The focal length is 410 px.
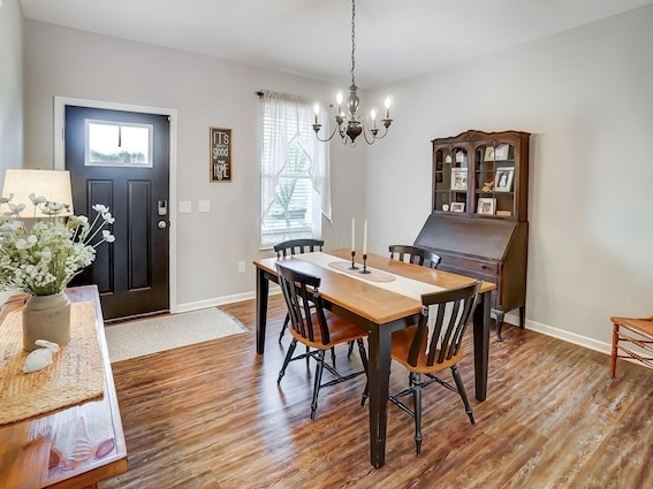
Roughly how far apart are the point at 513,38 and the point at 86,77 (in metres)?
3.82

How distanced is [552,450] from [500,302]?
162 centimetres

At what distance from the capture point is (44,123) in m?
3.42

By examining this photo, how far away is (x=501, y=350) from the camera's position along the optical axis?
340 centimetres

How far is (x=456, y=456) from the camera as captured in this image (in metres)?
2.07

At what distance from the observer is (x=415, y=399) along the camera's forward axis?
7.00 feet

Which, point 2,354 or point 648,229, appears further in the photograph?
point 648,229

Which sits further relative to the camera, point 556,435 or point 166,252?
point 166,252

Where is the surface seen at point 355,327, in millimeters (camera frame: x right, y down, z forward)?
(181, 528, 2589)

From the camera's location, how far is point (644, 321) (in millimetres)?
2856

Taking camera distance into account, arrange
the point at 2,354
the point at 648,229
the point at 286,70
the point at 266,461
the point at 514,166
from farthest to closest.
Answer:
the point at 286,70
the point at 514,166
the point at 648,229
the point at 266,461
the point at 2,354

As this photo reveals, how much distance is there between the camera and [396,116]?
16.6ft

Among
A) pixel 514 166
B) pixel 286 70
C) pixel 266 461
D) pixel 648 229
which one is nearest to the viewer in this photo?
pixel 266 461

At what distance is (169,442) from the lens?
84.2 inches

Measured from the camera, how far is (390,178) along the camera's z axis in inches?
207

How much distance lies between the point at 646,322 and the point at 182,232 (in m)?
4.00

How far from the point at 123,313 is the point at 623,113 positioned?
469 centimetres

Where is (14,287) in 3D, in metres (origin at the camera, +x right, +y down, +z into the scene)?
(-1.05, 0.14, 1.35)

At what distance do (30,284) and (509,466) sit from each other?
2223 millimetres

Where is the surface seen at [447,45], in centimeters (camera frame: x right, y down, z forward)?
(113, -186, 382)

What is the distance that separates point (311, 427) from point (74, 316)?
1363 mm

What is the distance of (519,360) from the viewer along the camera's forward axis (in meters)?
3.20
